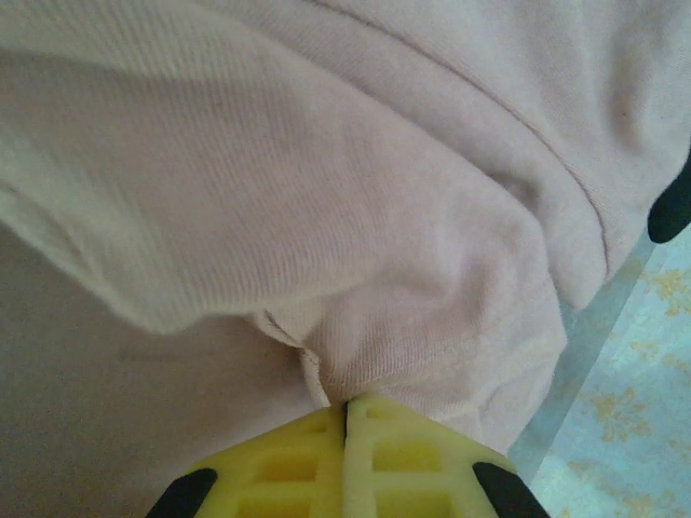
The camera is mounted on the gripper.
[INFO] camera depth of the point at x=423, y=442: 0.071 m.
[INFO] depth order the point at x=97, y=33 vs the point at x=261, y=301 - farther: The point at x=261, y=301.
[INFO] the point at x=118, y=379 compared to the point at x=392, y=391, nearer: The point at x=118, y=379.
